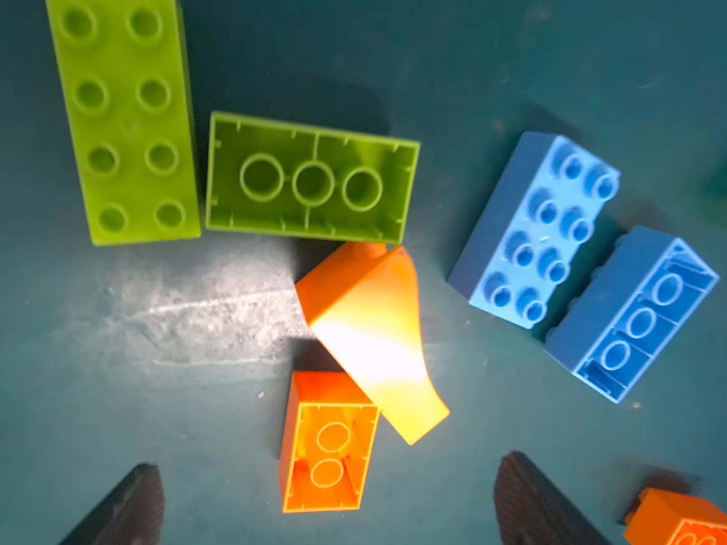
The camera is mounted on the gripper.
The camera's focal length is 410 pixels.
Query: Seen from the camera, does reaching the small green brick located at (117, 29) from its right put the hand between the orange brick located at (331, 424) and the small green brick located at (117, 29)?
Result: yes
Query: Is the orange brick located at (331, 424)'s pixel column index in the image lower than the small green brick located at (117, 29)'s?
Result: no
